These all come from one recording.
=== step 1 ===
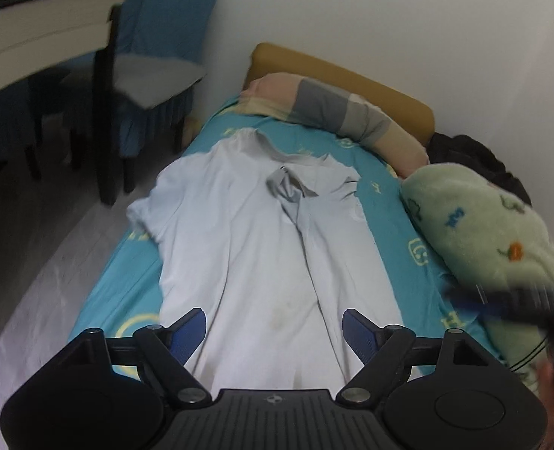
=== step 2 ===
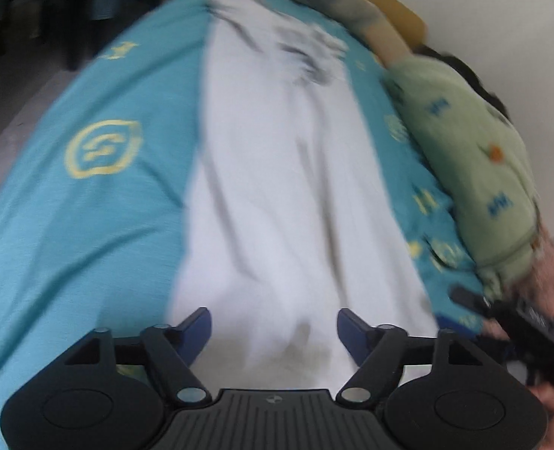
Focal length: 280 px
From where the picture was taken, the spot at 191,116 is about 264 mm away.
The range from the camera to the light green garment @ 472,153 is 449 mm.
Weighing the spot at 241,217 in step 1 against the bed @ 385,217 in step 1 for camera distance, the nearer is the spot at 241,217 in step 1.
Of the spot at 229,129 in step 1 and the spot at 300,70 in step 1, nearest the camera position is the spot at 229,129 in step 1.
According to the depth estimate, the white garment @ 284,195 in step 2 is 264 mm from the camera.
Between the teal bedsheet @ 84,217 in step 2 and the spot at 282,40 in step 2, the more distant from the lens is the spot at 282,40 in step 2.
